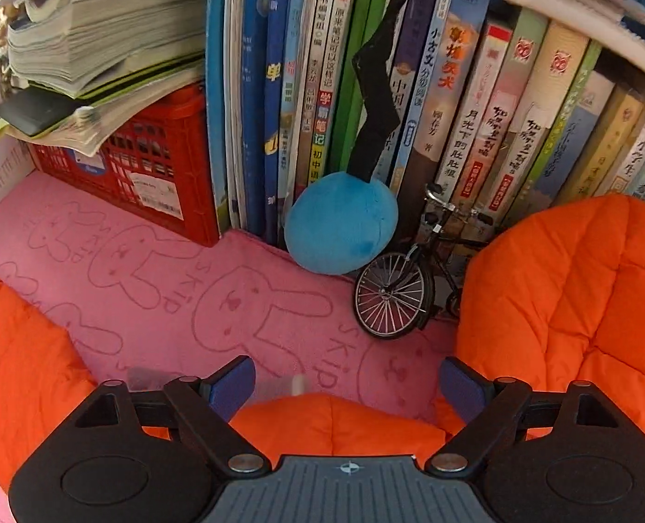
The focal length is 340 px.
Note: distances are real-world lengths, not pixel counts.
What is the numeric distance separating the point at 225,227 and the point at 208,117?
0.101 meters

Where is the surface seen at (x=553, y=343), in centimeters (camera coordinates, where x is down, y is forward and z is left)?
(4.5, 15.5, -12.8)

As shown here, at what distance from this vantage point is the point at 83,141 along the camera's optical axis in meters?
0.122

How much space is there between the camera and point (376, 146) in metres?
0.175

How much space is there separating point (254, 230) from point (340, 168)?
98 mm

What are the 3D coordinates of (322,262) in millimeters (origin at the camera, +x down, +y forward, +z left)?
(0, 205, 0)

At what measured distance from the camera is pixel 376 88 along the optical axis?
0.152 meters

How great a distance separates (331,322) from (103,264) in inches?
8.21

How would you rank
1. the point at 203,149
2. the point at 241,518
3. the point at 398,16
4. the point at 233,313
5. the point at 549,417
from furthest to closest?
the point at 233,313 → the point at 203,149 → the point at 398,16 → the point at 549,417 → the point at 241,518

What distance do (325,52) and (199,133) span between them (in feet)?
0.303

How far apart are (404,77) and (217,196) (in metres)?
0.151

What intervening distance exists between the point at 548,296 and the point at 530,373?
0.142ft

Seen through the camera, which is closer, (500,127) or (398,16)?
(398,16)

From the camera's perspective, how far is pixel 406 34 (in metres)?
0.135

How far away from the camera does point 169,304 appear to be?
0.244 meters

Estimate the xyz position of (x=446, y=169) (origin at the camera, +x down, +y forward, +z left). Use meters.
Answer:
(-0.056, 0.193, -0.074)

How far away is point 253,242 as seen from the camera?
278mm

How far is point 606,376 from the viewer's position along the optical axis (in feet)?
0.452

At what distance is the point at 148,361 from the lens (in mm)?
213

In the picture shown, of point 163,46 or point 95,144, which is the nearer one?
point 95,144

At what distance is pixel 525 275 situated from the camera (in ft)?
0.526

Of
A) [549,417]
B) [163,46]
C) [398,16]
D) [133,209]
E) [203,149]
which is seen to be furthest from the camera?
[133,209]
